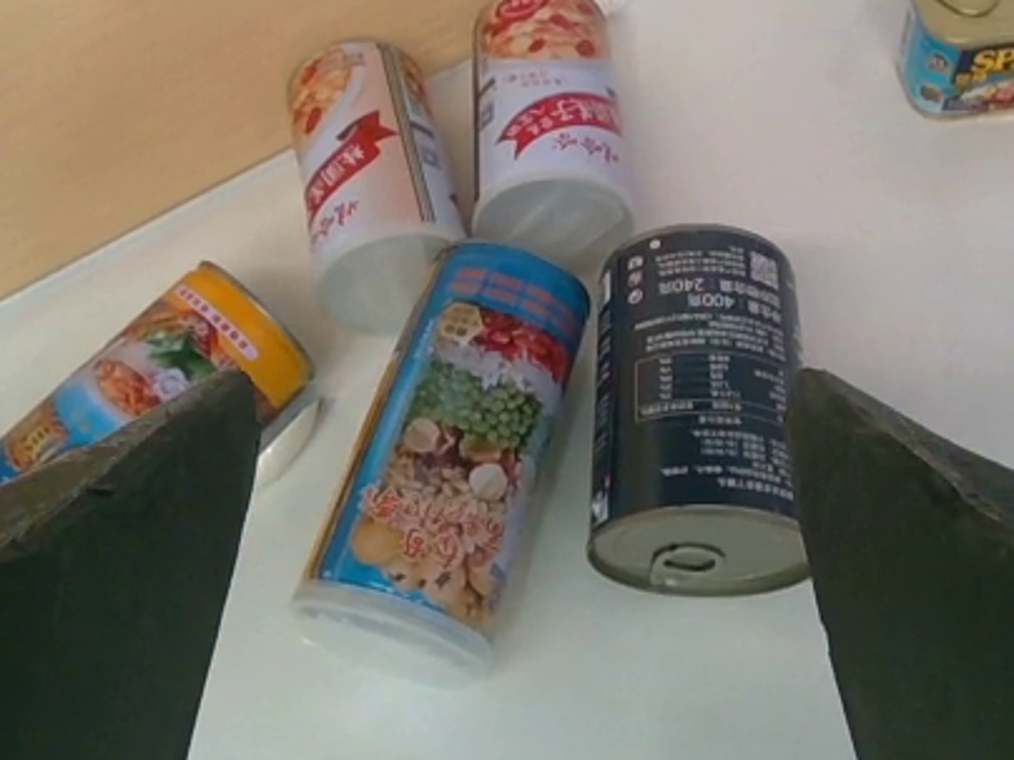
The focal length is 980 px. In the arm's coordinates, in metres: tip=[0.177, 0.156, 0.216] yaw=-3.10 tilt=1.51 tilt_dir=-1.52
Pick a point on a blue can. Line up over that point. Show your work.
Blue can: at (455, 445)
Going straight down, the gripper lands at: (593, 705)
Gap right in the image ≈ -0.039 m
Gap up in the image ≈ 0.068 m
Image right, in the arm's axes = (cos(yaw), sin(yaw)) = (cos(-3.10), sin(-3.10)) = (-0.999, -0.042)
Image up, in the arm's axes = (-sin(yaw), cos(yaw)) = (0.042, -0.999)
Move = gap right × image right + gap up × image up = -0.039 × (-0.999, -0.042) + 0.068 × (0.042, -0.999) = (0.042, -0.066) m
Target = tip + move = (0.177, 0.156) + (0.042, -0.066) = (0.219, 0.090) m
Distance to move = √(0.042² + (-0.066)²) = 0.078 m
Lined up before moving (within 0.02 m)? 0.078 ≥ 0.02, so no
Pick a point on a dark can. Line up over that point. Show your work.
Dark can: at (699, 407)
Going straight down, the gripper lands at: (593, 705)
Gap right in the image ≈ 0.039 m
Gap up in the image ≈ 0.069 m
Image right, in the arm's axes = (cos(yaw), sin(yaw)) = (cos(-3.10), sin(-3.10)) = (-0.999, -0.042)
Image up, in the arm's axes = (-sin(yaw), cos(yaw)) = (0.042, -0.999)
Move = gap right × image right + gap up × image up = 0.039 × (-0.999, -0.042) + 0.069 × (0.042, -0.999) = (-0.036, -0.071) m
Target = tip + move = (0.177, 0.156) + (-0.036, -0.071) = (0.141, 0.085) m
Distance to move = √((-0.036)² + (-0.071)²) = 0.080 m
Lined up before moving (within 0.02 m)? 0.080 ≥ 0.02, so no
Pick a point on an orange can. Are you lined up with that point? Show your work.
Orange can: at (136, 385)
Going straight down, the gripper lands at: (593, 705)
Gap right in the image ≈ -0.154 m
Gap up in the image ≈ 0.097 m
Image right, in the arm's axes = (cos(yaw), sin(yaw)) = (cos(-3.10), sin(-3.10)) = (-0.999, -0.042)
Image up, in the arm's axes = (-sin(yaw), cos(yaw)) = (0.042, -0.999)
Move = gap right × image right + gap up × image up = -0.154 × (-0.999, -0.042) + 0.097 × (0.042, -0.999) = (0.158, -0.090) m
Target = tip + move = (0.177, 0.156) + (0.158, -0.090) = (0.335, 0.066) m
Distance to move = √(0.158² + (-0.090)²) = 0.182 m
Lined up (within 0.02 m)? 0.182 ≥ 0.02, so no
